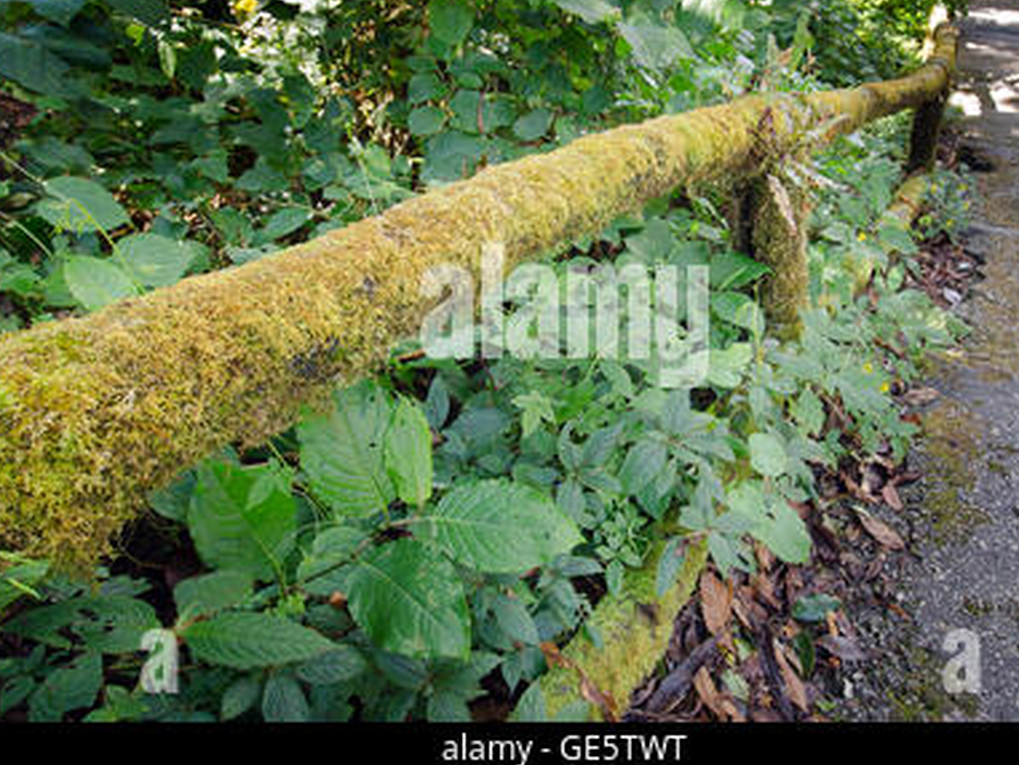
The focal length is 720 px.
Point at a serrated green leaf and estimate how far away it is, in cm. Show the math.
Position in the image: (252, 640)
Edge pixels: (185, 637), (332, 643)
Size in pixels = √((332 − 185)² + (643 − 637)²) = 147 px
Physical size ≈ 10.3 cm
Depth = focal length × physical size / size in pixels = 720 × 10.3 / 147 = 50.4 cm
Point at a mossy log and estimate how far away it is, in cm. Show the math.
Position in the image: (624, 635)
Edge pixels: (554, 715), (704, 541)
Size in pixels = √((704 − 554)² + (715 − 541)²) = 230 px
Physical size ≈ 25.5 cm
Depth = focal length × physical size / size in pixels = 720 × 25.5 / 230 = 79.8 cm
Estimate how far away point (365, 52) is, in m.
1.172
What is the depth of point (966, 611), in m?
1.068
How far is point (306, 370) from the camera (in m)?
0.528
